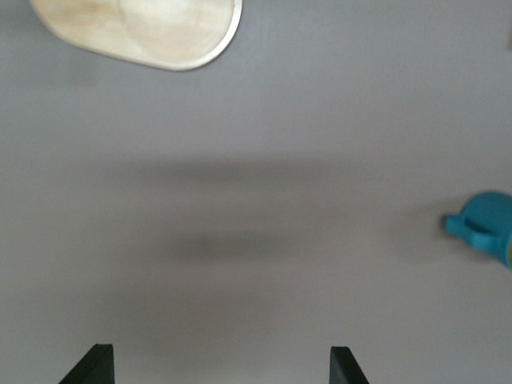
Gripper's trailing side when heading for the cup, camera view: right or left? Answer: Left
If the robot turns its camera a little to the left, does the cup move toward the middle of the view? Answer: No
